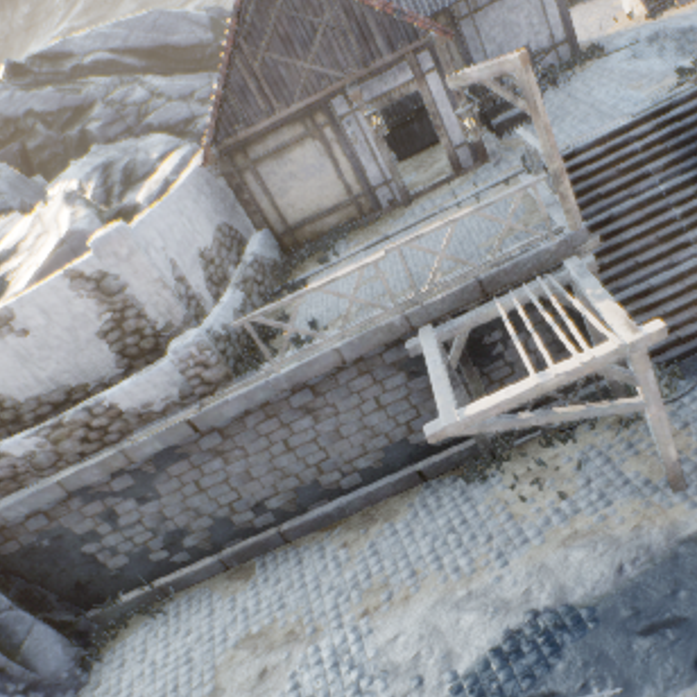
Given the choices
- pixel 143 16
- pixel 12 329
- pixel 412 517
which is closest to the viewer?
pixel 412 517

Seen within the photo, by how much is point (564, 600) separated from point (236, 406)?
23.0ft

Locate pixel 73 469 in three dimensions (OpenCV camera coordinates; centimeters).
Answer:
(-518, 244, 1466)

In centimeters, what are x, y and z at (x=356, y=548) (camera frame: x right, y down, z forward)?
(20, 390, 1368)

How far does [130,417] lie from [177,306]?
2.30 m

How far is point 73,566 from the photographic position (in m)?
15.5

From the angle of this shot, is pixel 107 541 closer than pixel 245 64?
Yes

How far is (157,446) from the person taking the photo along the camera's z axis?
47.0ft

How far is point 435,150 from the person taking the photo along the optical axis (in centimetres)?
2142

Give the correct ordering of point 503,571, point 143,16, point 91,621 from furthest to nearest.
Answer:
point 143,16
point 91,621
point 503,571

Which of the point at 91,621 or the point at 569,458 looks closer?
the point at 569,458

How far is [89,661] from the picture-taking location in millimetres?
14789

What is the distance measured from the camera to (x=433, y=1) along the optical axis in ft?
68.8

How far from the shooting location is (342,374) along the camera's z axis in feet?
45.6

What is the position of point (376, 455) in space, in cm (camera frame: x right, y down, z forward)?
(62, 220, 1436)

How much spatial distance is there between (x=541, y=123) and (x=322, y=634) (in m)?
9.28

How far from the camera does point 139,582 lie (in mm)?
15526

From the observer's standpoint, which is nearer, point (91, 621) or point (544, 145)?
point (544, 145)

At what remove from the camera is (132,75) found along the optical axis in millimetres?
34513

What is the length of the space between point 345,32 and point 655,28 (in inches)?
401

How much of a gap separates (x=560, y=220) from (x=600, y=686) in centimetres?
820

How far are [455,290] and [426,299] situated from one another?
575 mm

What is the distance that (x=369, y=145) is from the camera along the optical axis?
18007mm
